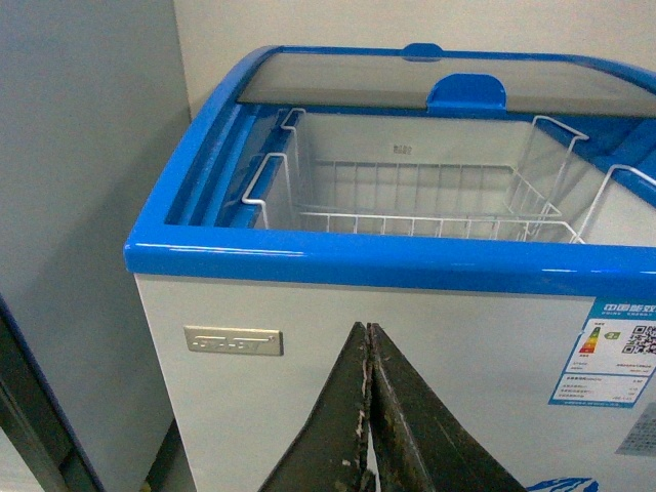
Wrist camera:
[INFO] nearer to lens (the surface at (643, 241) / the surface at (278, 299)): surface at (278, 299)
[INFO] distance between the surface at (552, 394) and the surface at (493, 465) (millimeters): 299
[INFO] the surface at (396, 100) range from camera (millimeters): 438
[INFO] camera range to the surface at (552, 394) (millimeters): 310
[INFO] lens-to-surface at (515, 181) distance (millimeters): 755
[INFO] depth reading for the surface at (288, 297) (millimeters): 274
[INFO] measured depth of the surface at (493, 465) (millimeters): 61
